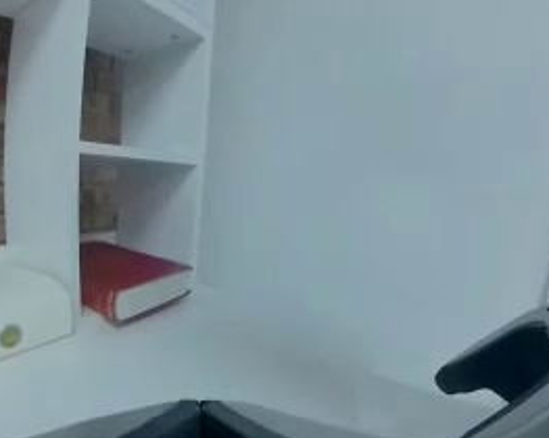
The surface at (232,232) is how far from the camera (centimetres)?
95.5 cm
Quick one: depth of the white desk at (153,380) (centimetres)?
29.6 cm
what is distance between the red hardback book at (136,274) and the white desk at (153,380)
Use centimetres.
20.1 cm
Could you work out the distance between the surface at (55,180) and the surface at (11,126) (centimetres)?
18.4 cm
